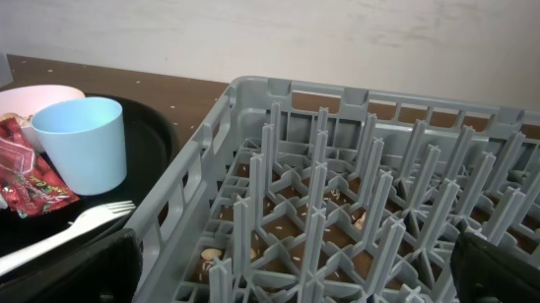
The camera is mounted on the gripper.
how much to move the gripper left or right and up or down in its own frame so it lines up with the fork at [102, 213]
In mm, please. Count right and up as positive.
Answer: -181, -127
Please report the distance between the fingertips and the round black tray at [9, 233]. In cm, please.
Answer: 32.5
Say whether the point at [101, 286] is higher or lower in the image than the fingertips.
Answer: Lower
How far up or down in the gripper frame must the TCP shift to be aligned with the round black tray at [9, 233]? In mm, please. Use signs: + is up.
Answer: -133
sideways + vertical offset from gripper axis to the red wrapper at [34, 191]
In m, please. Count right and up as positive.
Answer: -0.252, -0.112
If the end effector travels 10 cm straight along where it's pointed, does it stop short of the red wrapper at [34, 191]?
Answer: Yes
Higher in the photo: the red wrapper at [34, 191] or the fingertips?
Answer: The red wrapper at [34, 191]
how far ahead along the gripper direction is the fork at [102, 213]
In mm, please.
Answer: 169
